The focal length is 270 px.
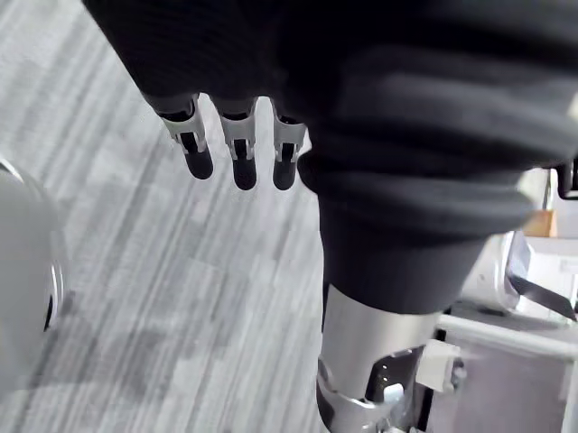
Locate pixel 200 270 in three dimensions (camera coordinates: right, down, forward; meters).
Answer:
(-0.255, 0.123, 0.729)

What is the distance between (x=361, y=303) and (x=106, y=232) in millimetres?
661

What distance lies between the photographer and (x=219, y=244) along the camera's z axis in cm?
75.6

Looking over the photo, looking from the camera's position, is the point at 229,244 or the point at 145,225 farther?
the point at 229,244

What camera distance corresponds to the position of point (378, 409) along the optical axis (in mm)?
91

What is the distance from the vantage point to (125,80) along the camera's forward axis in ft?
1.910

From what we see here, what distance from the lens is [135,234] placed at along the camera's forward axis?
2.036 ft

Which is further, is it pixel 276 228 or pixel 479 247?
pixel 276 228

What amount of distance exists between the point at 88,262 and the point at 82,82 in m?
0.363

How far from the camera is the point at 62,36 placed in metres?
0.507

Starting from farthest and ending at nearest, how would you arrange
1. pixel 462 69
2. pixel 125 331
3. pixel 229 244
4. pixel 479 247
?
pixel 229 244, pixel 125 331, pixel 479 247, pixel 462 69

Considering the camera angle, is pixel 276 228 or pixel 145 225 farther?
pixel 276 228

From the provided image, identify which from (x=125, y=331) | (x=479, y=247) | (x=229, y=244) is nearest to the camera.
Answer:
(x=479, y=247)

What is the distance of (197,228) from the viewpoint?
71.3 cm

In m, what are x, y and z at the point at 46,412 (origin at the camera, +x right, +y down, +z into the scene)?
(-0.505, 0.381, 0.537)

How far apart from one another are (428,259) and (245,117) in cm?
10.6

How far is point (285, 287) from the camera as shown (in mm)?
928

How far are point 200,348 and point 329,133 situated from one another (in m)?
0.822

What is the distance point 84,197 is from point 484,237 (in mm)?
686

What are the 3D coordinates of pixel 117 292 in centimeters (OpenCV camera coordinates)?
(-39.8, 15.3, 60.7)

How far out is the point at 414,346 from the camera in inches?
3.18

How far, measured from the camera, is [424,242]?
0.205 ft

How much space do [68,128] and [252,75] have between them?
650 millimetres
